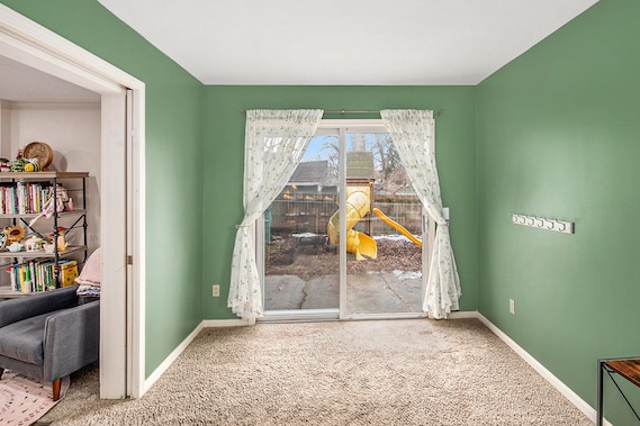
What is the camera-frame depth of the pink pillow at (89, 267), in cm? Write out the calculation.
Edge pixels: (97, 247), (95, 285)
Physical size across the view ≈ 32.7 cm
Apparent size = sqrt((97 - 95)^2 + (285 - 247)^2) = 38 px
Focal length ≈ 370 px
Distance from the camera = focal length * physical size / apparent size = 370 * 32.7 / 38 = 318.4 cm
